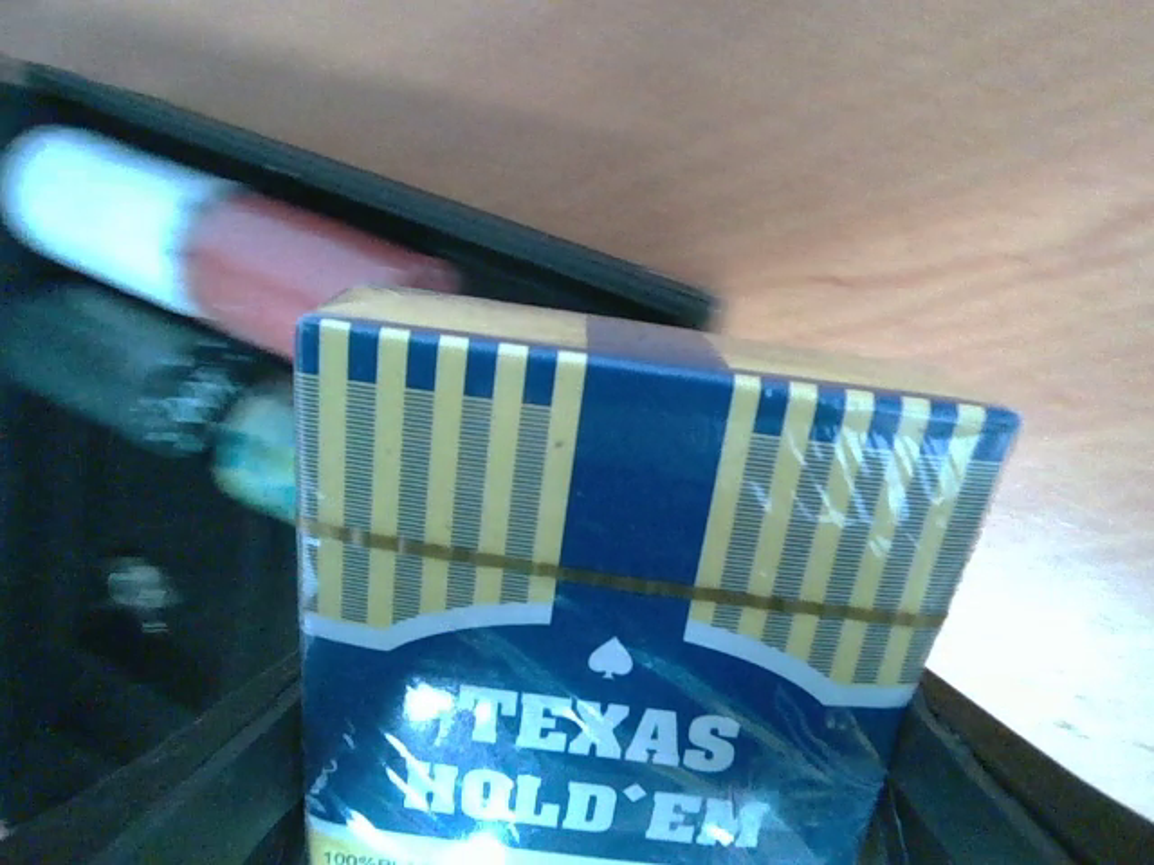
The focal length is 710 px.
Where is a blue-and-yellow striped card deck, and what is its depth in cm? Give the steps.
Location: (631, 572)
Edge pixels: (302, 577), (958, 577)
Apparent size = 958 - 302 = 656 px
Physical size ≈ 6.3 cm
Depth = focal length * physical size / apparent size = 710 * 6.3 / 656 = 6.8 cm
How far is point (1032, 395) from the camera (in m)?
0.162
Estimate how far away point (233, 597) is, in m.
0.249
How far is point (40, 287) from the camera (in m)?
0.207
